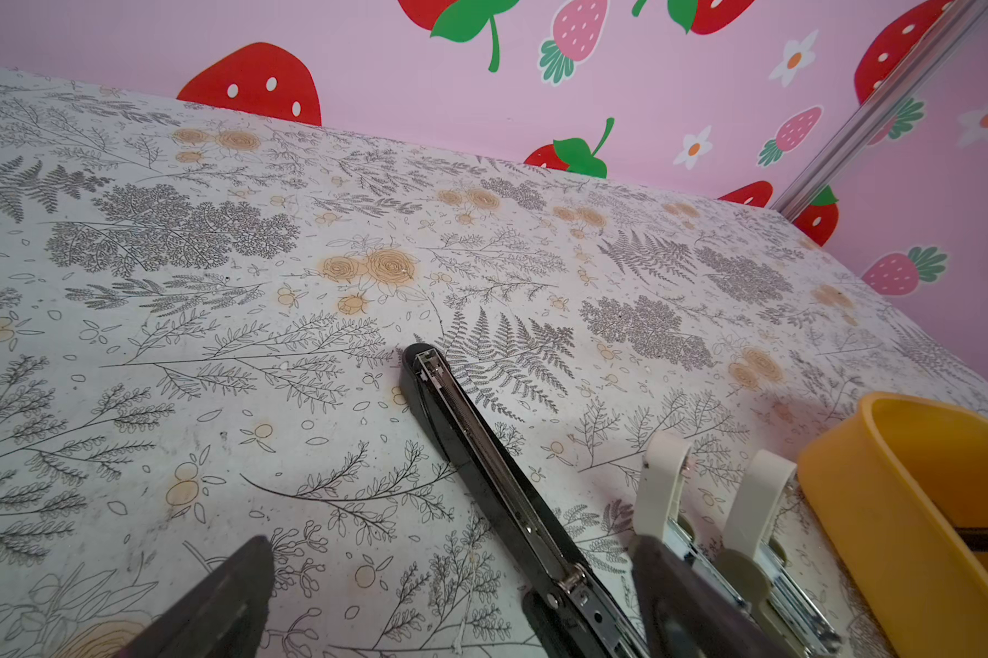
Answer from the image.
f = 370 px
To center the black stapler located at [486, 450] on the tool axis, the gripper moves 2 centimeters right and 5 centimeters down.
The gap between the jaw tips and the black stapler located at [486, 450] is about 10 centimeters.
